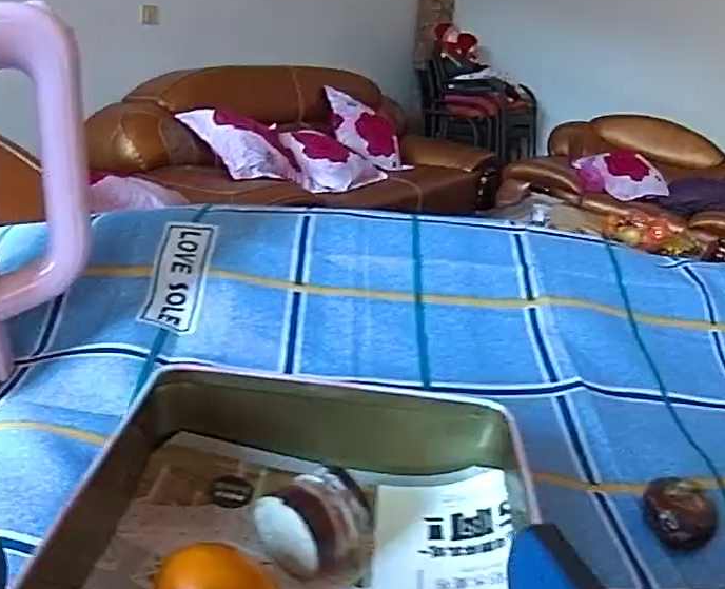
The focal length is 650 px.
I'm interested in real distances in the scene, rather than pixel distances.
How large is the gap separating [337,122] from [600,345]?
2842 millimetres

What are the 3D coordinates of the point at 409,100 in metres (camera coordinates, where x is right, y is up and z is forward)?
(0.355, 1.350, 4.369)

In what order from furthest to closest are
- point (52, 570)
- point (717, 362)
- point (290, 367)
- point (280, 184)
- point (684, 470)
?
point (280, 184), point (717, 362), point (290, 367), point (684, 470), point (52, 570)

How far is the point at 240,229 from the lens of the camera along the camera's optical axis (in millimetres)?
442

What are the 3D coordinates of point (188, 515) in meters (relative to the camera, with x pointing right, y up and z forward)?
(-0.068, -0.089, 0.240)

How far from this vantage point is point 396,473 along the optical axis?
0.282 m

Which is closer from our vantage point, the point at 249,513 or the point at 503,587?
the point at 503,587

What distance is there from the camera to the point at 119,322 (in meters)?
0.371

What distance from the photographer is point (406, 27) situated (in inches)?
168.42

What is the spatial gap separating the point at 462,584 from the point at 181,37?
9.604ft

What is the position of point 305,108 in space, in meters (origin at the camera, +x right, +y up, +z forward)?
(-0.259, 0.911, 3.048)

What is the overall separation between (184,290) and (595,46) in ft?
14.038

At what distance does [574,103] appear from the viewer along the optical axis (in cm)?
410.5

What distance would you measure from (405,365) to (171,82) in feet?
8.225

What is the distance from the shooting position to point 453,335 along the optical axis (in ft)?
1.311

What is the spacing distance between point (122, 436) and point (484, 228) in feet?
1.088

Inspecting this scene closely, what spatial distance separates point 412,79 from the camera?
14.454 ft

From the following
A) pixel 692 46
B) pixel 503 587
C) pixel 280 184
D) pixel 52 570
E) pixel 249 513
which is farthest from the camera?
pixel 692 46

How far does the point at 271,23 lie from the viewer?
10.422ft

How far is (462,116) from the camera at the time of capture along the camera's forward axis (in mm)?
3938

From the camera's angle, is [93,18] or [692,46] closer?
[93,18]

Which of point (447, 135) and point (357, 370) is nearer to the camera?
point (357, 370)

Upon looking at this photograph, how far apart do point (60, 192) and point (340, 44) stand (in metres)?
3.683
